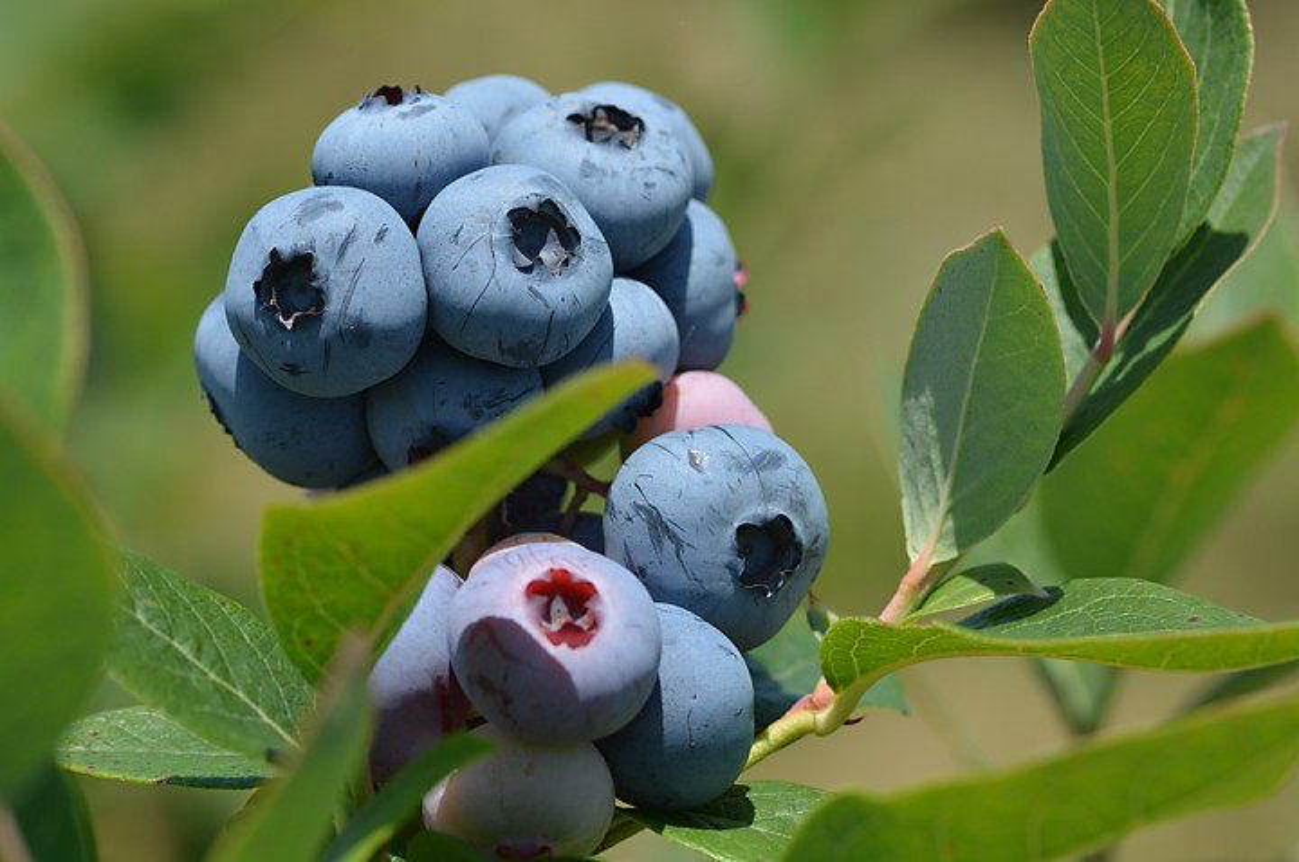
The physical width of the blueberry @ (720, 525) comes out to 0.016 m.
Measured across, the cluster of blueberries comes to 0.034 m.
The longest side of the cluster of blueberries is approximately 0.055 m.
Of the two, the blueberry @ (720, 525) and the green leaf @ (410, 518), the farther is the blueberry.
